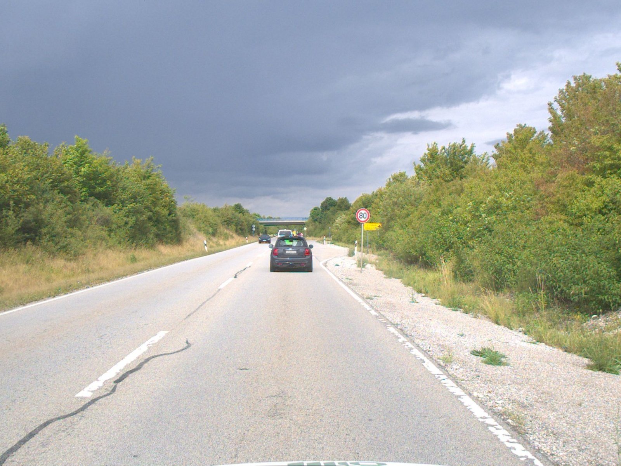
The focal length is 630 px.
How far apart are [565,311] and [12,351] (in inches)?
384

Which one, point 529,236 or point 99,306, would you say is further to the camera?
point 529,236

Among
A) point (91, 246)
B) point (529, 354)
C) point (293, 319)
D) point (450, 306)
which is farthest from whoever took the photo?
point (91, 246)

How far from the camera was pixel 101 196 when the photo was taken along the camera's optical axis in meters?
41.1

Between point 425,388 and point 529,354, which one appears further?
point 529,354

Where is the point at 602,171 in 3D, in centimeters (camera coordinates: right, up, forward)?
(763, 153, 1646)

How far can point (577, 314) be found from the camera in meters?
11.9

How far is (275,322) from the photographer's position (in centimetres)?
1089

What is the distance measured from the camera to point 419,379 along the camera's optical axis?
21.9 ft

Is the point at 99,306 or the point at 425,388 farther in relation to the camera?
the point at 99,306

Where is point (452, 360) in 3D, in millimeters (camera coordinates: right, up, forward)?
(1749, -1493, 7747)

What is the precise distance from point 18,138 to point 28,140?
45 centimetres

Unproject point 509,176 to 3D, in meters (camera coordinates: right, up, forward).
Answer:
(7.05, 1.90, 22.26)

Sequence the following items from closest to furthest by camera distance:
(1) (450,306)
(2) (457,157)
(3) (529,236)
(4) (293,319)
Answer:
(4) (293,319) → (1) (450,306) → (3) (529,236) → (2) (457,157)

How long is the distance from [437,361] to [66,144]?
28516mm

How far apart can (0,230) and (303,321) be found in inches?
679

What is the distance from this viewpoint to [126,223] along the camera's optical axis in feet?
129

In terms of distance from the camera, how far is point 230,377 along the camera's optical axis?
6.79 meters

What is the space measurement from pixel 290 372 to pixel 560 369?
3.45 metres

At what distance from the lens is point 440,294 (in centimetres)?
1626

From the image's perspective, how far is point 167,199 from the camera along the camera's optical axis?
5271cm

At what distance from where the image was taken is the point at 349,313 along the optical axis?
1206cm

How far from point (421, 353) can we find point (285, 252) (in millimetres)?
16009
